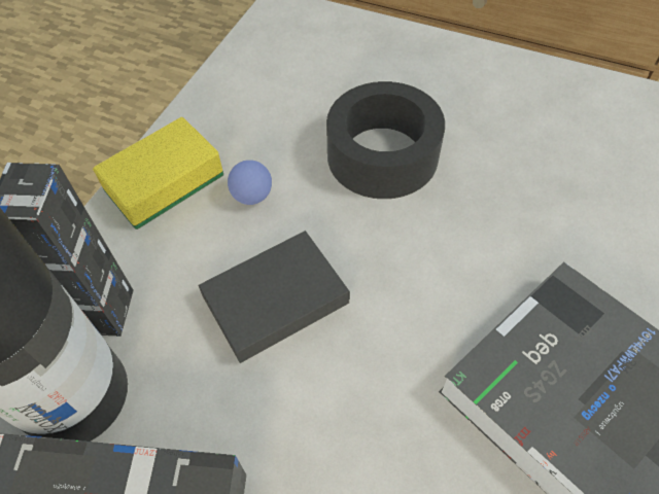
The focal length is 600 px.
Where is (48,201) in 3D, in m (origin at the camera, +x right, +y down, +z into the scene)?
(-0.181, -0.030, 0.379)

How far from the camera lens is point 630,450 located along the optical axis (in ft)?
1.38

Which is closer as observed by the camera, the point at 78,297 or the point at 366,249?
the point at 78,297

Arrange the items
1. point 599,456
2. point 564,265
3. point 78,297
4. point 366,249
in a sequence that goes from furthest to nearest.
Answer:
point 366,249 > point 564,265 > point 78,297 > point 599,456

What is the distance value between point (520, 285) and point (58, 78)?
1.59m

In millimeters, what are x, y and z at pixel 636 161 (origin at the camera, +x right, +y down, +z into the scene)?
(300, -84, 606)

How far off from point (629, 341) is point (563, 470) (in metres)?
0.12

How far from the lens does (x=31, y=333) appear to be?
0.34 metres

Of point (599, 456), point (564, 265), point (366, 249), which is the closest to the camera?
point (599, 456)

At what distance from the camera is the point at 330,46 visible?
0.71 m

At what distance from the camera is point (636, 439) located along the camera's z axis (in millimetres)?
425

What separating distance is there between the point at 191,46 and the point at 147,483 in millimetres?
1590

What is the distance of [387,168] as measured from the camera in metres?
0.55

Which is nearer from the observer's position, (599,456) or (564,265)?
(599,456)

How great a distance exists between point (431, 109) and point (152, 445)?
390 mm

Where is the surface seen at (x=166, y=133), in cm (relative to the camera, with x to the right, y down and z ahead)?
(-16.3, -11.4, 59.2)

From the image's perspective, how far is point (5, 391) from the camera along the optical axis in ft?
1.17

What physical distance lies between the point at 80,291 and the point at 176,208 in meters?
0.16

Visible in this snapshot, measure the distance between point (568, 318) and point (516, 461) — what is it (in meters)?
0.12

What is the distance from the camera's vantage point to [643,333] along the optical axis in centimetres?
46.8

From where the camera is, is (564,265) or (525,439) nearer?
(525,439)

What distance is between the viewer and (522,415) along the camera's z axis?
43.4 centimetres

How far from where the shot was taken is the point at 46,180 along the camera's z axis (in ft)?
1.25
